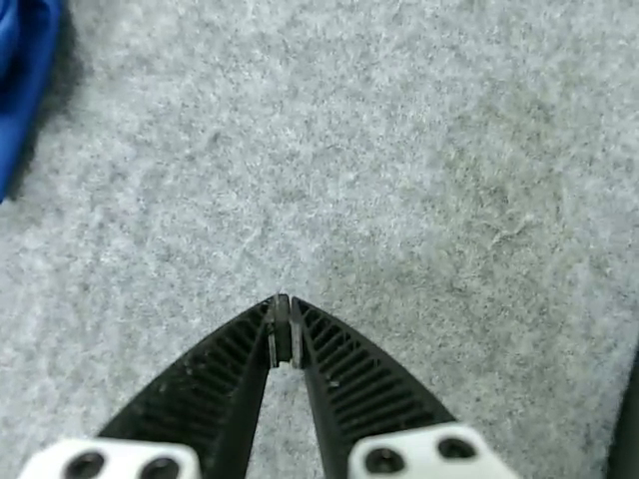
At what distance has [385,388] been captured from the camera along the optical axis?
0.296ft

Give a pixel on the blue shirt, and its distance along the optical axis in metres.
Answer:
(25, 70), 0.133 metres

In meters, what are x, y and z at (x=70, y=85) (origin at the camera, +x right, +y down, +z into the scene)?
(-0.076, -0.047, 0.145)

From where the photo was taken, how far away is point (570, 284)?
163mm

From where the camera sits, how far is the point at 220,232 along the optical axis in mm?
150

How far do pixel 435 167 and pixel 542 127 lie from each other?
4.2cm

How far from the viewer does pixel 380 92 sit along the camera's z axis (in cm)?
15.7

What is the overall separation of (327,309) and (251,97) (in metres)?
0.076

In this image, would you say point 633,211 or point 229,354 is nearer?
point 229,354

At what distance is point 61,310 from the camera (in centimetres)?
14.4

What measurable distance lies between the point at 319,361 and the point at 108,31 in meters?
0.124

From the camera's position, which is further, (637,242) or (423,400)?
(637,242)

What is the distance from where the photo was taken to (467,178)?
0.524ft

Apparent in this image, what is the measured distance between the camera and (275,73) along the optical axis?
0.153m

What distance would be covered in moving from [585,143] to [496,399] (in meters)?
0.097

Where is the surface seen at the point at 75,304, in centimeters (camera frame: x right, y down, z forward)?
(-7.4, 2.3, 14.4)

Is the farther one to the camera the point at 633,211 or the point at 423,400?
the point at 633,211

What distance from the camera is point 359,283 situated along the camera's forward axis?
0.507ft
